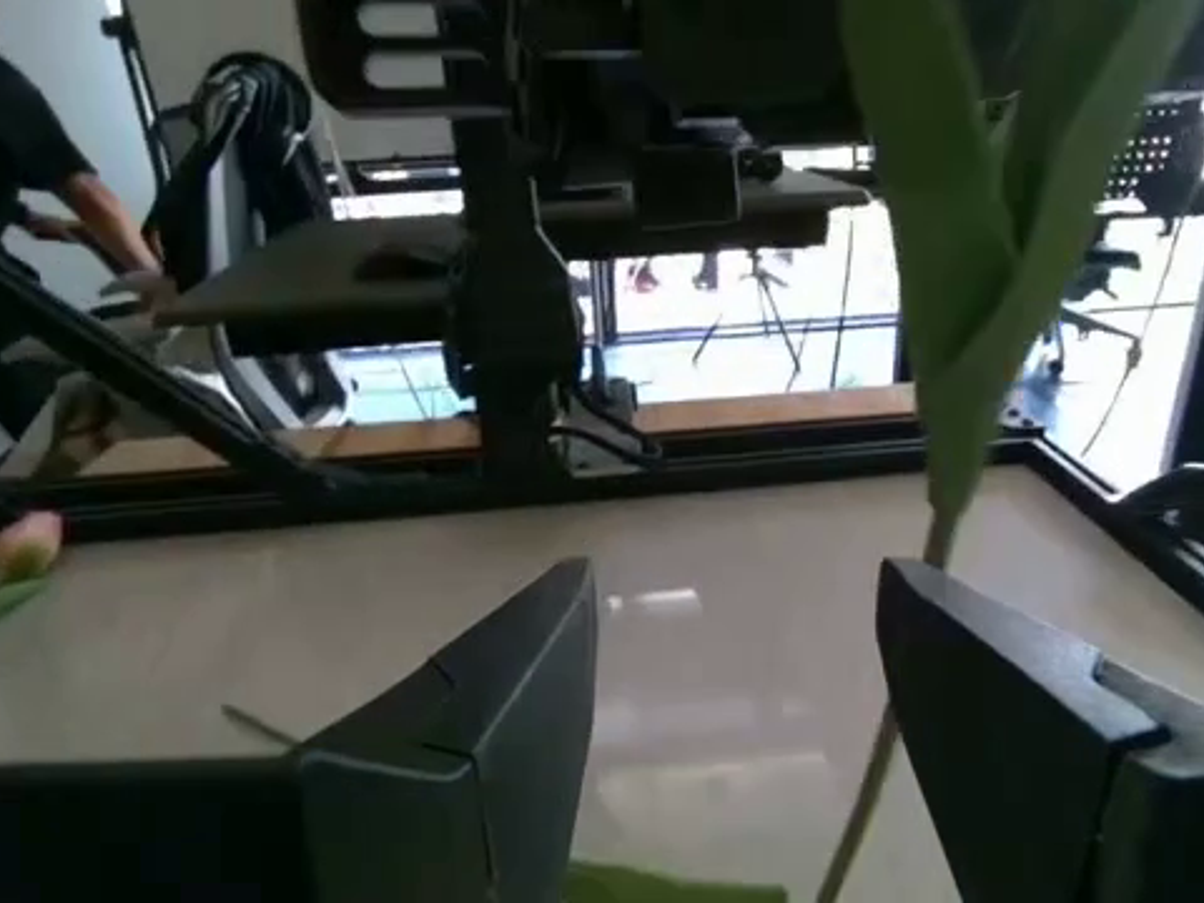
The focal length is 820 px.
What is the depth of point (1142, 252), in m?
3.16
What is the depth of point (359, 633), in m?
0.44
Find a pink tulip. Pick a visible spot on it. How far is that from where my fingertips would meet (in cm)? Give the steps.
Where the fingertips would meet: at (757, 590), depth ~ 10.9 cm
Pink tulip: at (23, 548), depth ~ 49.5 cm
Ahead = object depth - fingertip depth = 49.5 - 10.9 = 38.6 cm
Right of the fingertips ~ -41.2 cm
Down from the fingertips ~ 4.1 cm
Total distance = sqrt(ahead**2 + right**2 + down**2) = sqrt(38.6**2 + (-41.2)**2 + 4.1**2) = 56.6 cm
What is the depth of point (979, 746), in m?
0.08
